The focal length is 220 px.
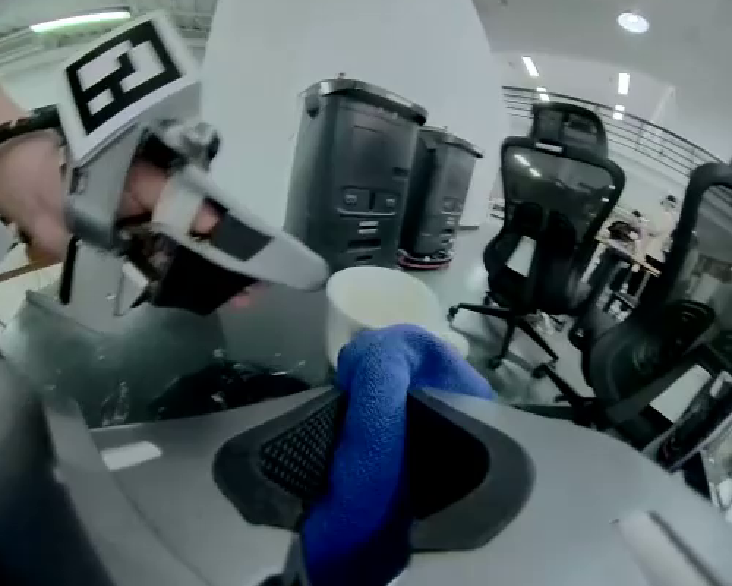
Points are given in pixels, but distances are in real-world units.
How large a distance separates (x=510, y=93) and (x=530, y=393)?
19.925ft

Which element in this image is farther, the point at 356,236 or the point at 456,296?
the point at 456,296

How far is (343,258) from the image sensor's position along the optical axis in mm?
1062

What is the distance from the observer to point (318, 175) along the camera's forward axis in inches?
33.20

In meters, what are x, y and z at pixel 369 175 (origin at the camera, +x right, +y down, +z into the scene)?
(0.012, -0.517, 0.894)

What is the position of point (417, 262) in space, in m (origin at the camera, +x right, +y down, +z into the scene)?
(0.383, -0.221, 1.591)

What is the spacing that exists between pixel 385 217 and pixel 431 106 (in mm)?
1425

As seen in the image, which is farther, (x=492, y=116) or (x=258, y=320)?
(x=492, y=116)

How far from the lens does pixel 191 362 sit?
6.28 inches

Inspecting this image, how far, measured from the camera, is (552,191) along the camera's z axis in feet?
1.95

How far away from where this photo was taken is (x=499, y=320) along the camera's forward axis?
1.27 m

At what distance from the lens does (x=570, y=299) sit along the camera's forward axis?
682mm

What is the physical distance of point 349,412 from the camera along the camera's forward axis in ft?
0.31

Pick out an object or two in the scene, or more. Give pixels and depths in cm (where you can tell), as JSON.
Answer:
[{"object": "cloth", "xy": [365, 466], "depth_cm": 8.0}, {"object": "mug", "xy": [374, 302]}]

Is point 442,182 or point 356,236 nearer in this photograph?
point 356,236

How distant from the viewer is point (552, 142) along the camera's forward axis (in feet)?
1.59

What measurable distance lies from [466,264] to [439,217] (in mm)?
718

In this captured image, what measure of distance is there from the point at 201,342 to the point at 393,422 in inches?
7.38
